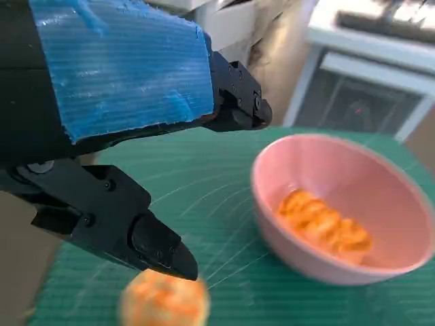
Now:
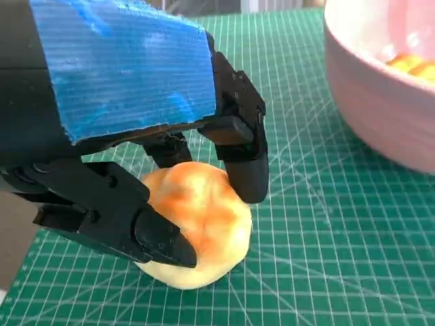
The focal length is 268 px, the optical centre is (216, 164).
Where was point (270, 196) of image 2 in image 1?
[213, 285]
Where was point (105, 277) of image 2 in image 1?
out of view
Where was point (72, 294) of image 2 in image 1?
out of view
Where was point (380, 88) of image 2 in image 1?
[278, 232]
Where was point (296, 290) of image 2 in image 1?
out of view
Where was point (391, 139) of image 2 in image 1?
[286, 254]
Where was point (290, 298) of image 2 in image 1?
out of view
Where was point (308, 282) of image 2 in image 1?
out of view
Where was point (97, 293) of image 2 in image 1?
out of view
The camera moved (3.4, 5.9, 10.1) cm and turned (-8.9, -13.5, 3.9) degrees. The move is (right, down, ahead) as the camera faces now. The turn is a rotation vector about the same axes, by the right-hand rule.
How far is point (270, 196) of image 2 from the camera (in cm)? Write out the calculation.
In image 1: (213, 285)
Lens distortion: small
Without the rotation = (213, 285) rotated by (8.9, 13.5, -3.9) degrees = (282, 238)
Disparity in y = 238 - 196 = 42 px
Pixels from centre = 238 - 164 = 74 px
Depth = (focal length * move down - pixels from centre * move ahead) / disparity = (268 * 5.9 - 74 * 10.1) / 42 = (1581.2 - 747.4) / 42 = 833.8 / 42 = 19.9 cm
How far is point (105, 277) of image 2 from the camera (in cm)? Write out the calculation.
In image 1: out of view, so can't triangulate
Depth by eye ~ 17.0 cm
